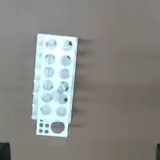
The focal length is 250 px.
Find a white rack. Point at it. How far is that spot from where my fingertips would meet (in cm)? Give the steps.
Where the fingertips would meet: at (84, 147), depth: about 15.6 cm
White rack: at (55, 85), depth: about 53.8 cm
Forward = object depth - fingertip depth = 53.8 - 15.6 = 38.2 cm
Right of the fingertips: about -8.3 cm
Down from the fingertips: about -0.9 cm
Total distance = sqrt(forward^2 + right^2 + down^2) = sqrt(38.2^2 + (-8.3)^2 + (-0.9)^2) = 39.1 cm
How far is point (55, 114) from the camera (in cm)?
54.5
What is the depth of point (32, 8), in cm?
60.8
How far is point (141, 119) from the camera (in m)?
0.654
